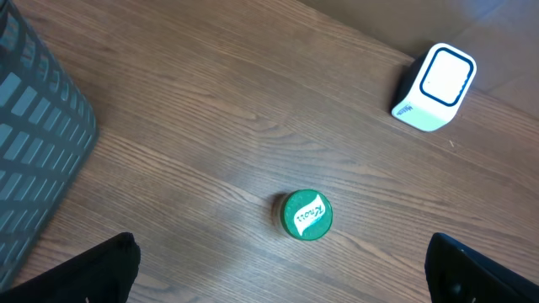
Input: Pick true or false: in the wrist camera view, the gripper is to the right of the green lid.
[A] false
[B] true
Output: [A] false
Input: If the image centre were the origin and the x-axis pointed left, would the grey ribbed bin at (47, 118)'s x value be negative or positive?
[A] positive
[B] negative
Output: [A] positive
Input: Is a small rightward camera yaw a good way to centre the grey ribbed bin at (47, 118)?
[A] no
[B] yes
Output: [A] no
